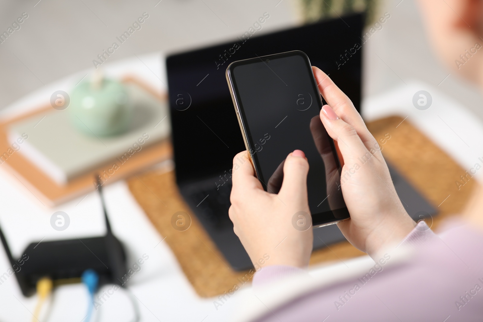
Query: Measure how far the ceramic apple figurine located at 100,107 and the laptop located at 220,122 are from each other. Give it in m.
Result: My estimate is 0.180m.
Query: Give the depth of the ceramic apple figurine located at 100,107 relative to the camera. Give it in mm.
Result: Estimated at 892mm.
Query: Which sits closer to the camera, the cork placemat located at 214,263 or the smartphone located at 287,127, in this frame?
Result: The smartphone is closer.
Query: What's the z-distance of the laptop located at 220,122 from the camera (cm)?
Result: It's roughly 83.1cm from the lens.
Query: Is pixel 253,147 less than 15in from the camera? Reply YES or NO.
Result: NO
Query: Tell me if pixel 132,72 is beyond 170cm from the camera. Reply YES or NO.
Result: NO
